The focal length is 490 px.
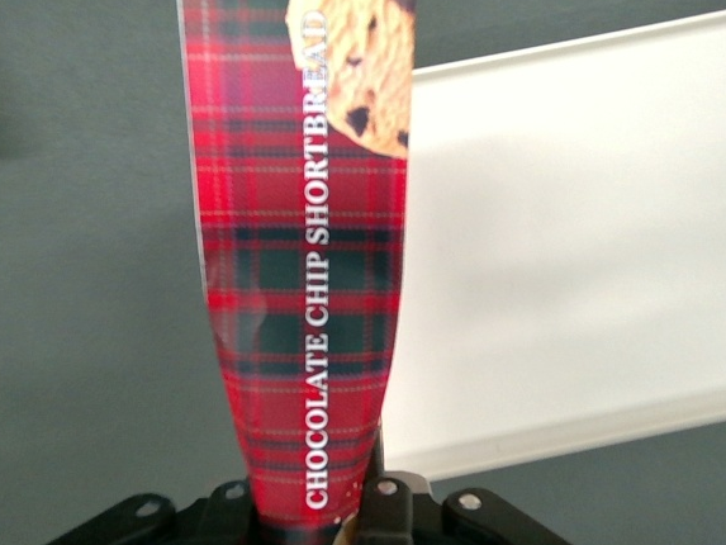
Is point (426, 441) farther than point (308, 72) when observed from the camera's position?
Yes

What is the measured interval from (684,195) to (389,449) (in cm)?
27.1

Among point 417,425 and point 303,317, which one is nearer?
point 303,317

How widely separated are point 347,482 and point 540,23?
0.314 metres

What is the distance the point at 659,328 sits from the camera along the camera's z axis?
0.356 metres

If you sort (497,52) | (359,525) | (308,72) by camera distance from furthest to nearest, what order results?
(497,52) → (359,525) → (308,72)

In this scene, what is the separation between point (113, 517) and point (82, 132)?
0.887ft

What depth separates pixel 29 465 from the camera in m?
0.337

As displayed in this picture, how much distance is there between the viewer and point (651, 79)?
323 millimetres

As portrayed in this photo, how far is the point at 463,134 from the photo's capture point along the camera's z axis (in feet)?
1.050

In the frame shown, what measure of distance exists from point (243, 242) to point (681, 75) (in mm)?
352

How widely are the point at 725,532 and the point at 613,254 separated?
0.843ft

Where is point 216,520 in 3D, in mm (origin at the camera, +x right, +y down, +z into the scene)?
(-32, 53, 103)

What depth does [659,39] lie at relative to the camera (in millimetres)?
319

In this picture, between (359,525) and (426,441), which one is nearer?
(359,525)

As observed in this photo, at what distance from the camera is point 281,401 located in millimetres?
90

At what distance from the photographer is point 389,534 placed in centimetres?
9.1

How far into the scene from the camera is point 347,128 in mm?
80

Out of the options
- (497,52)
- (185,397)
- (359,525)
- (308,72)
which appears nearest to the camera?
(308,72)

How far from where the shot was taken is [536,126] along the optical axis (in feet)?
1.058

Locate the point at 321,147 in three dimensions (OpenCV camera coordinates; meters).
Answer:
(-0.007, -0.020, 0.080)

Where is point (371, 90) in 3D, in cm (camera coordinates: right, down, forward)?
(0.1, -2.9, 7.9)

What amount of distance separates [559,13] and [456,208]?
135 mm
